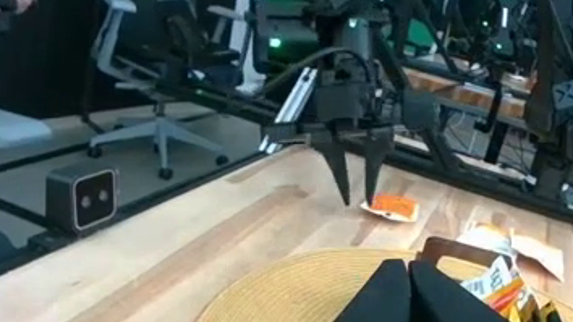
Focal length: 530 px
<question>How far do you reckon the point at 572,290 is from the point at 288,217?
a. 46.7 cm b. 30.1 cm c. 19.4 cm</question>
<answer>b.</answer>
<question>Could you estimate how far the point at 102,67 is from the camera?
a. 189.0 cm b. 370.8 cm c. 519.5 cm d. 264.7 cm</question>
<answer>d.</answer>
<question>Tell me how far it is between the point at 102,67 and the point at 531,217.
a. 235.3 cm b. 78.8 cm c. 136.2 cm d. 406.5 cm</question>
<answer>a.</answer>
